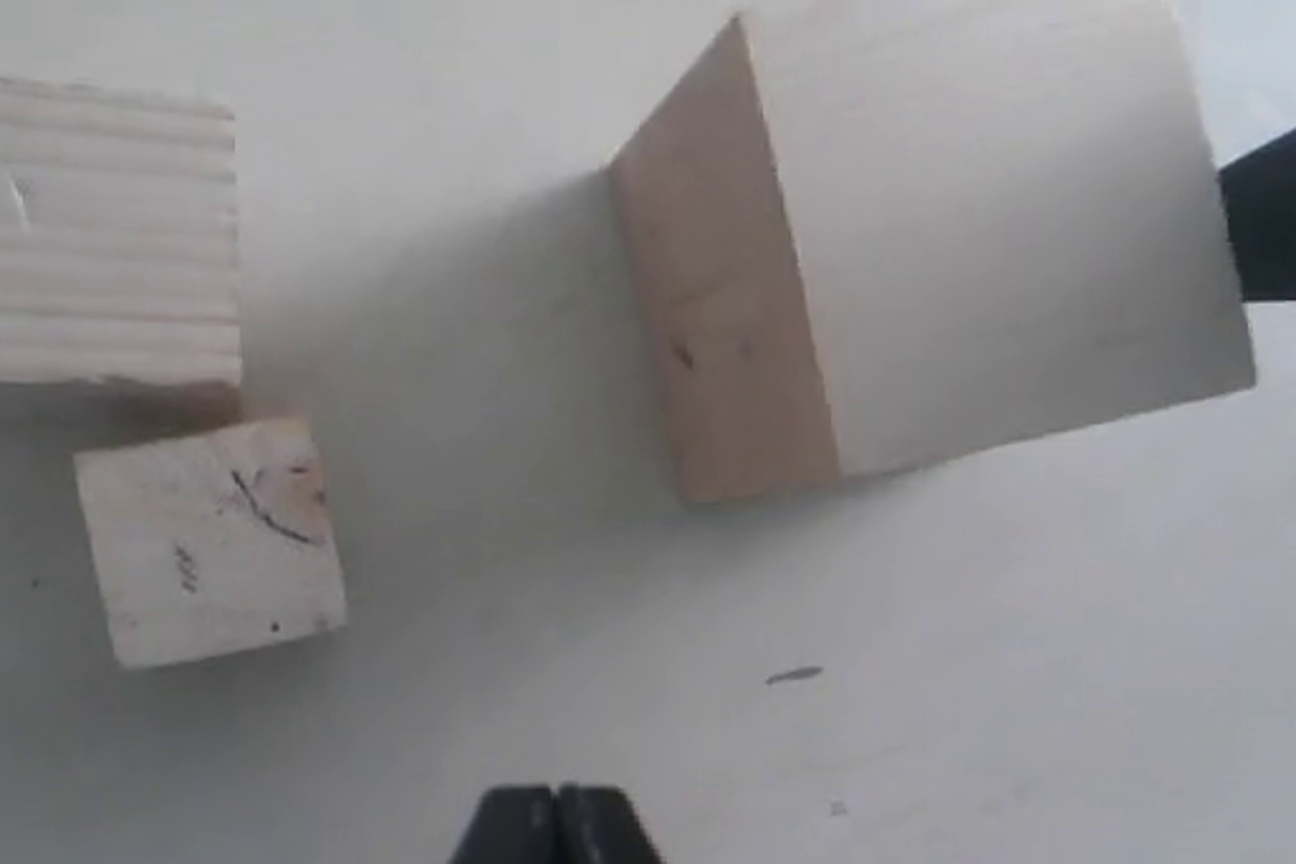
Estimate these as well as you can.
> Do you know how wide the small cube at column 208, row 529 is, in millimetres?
39
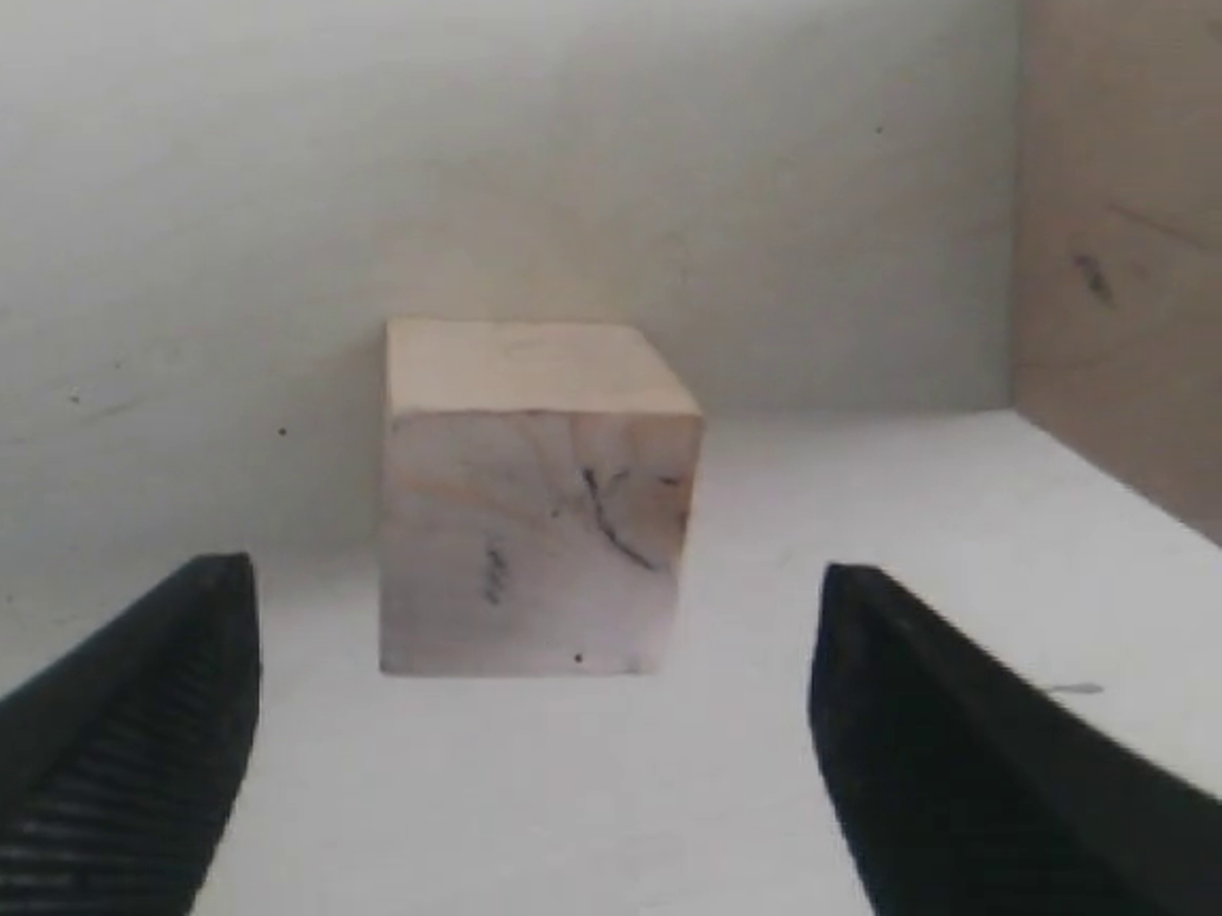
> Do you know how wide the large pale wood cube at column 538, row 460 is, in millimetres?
40
